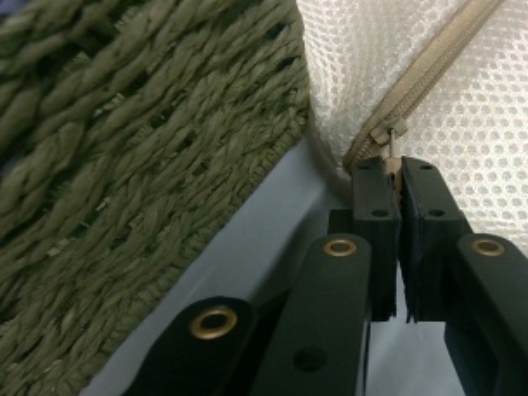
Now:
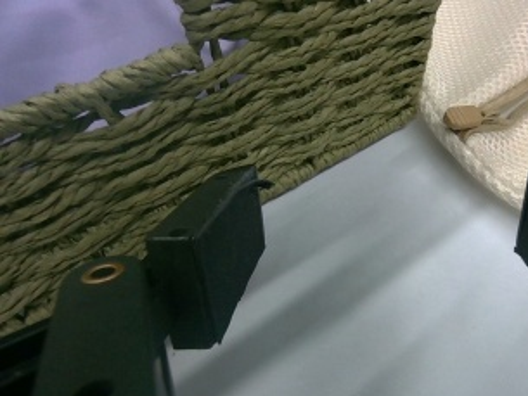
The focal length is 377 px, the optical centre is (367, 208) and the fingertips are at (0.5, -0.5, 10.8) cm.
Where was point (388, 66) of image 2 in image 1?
[238, 89]
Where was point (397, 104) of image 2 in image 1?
[278, 125]
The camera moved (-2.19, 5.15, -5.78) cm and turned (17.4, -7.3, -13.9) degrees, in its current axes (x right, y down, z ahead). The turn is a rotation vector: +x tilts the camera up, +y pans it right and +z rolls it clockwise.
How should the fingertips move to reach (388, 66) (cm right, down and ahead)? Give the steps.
In image 1: (238, 89)
Lens distortion: small
Corrected for the turn = (238, 89) rotated by (-17.4, 7.3, 13.9) degrees = (311, 189)
Disparity in y = 189 - 66 = 123 px
Pixels from centre = 189 - 208 = -19 px
Depth = (focal length × move down - pixels from centre × move ahead) / disparity = (377 × 5.15 - (-19) × (-5.78)) / 123 = (1941.55 - 109.82) / 123 = 1831.73 / 123 = 14.9 cm
Right of the camera = (x - centre x) × depth / focal length = (388 - 367) × 14.9 / 377 = 0.8 cm
Down from the camera = (y - centre y) × depth / focal length = (66 - 208) × 14.9 / 377 = -5.6 cm
Offset = (right, down, depth) - fingertips = (0.8, -5.6, 14.9) - (0.5, -0.5, 10.8) = (0.3, -5.1, 4.1) cm
Between the fingers? no
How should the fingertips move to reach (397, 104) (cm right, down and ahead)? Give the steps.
In image 1: (278, 125)
Lens distortion: small
Corrected for the turn = (278, 125) rotated by (-17.4, 7.3, 13.9) degrees = (337, 228)
Disparity in y = 228 - 104 = 124 px
Pixels from centre = 228 - 208 = 20 px
Depth = (focal length × move down - pixels from centre × move ahead) / disparity = (377 × 5.15 - 20 × (-5.78)) / 124 = (1941.55 - (-115.6)) / 124 = 2057.15 / 124 = 16.6 cm
Right of the camera = (x - centre x) × depth / focal length = (397 - 367) × 16.6 / 377 = 1.3 cm
Down from the camera = (y - centre y) × depth / focal length = (104 - 208) × 16.6 / 377 = -4.6 cm
Offset = (right, down, depth) - fingertips = (1.3, -4.6, 16.6) - (0.5, -0.5, 10.8) = (0.8, -4.1, 5.8) cm
Between the fingers? no
